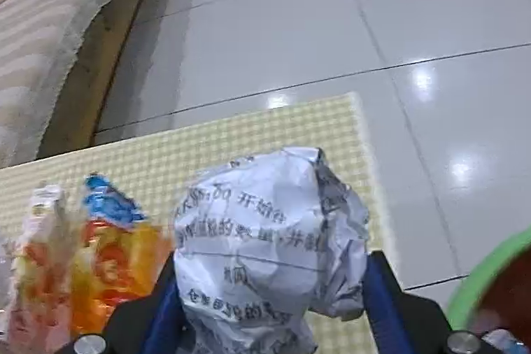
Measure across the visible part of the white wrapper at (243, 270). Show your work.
Actual span ≈ 4.6 cm
Edges: (176, 268), (362, 275)
Apparent span = √((362 − 176)² + (275 − 268)²) = 186 px
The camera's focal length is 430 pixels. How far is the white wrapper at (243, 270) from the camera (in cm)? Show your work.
Depth = focal length × actual span / apparent span = 430 × 4.6 / 186 = 10.6 cm
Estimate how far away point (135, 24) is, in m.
1.559
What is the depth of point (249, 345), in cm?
9.4
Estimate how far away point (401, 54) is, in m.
1.104
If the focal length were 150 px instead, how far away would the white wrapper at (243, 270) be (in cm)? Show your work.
Depth = focal length × actual span / apparent span = 150 × 4.6 / 186 = 3.7 cm
